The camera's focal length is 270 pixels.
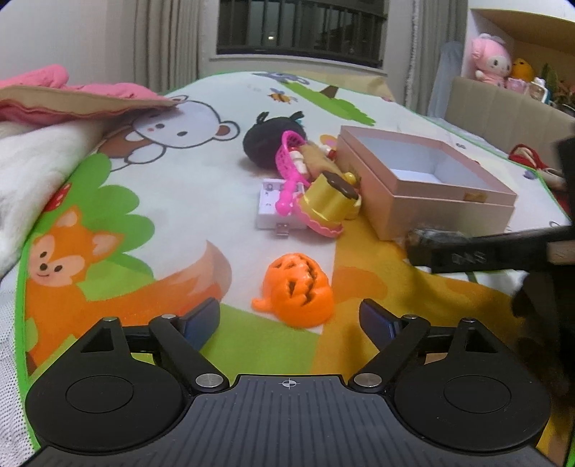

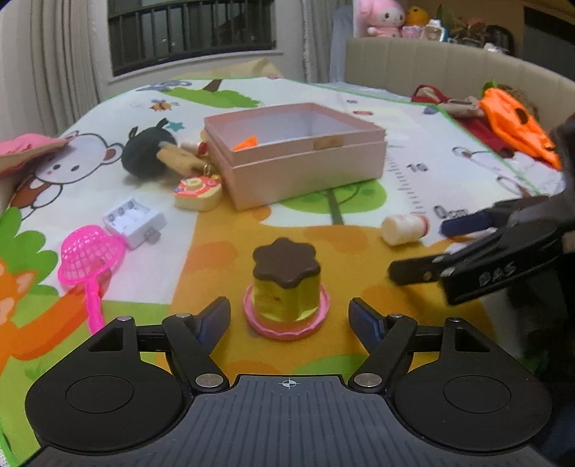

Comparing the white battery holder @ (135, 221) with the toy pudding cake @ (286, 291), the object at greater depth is the white battery holder.
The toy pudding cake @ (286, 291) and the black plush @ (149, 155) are 30 cm apart.
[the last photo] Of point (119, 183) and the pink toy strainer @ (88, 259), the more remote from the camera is point (119, 183).
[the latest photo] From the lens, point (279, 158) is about 26 cm away.
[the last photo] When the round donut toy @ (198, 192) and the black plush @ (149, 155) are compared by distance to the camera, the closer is the round donut toy.
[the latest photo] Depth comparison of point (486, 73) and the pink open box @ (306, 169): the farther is point (486, 73).
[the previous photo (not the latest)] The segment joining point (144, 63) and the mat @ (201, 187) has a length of 190 cm.
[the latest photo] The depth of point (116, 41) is 127 cm.
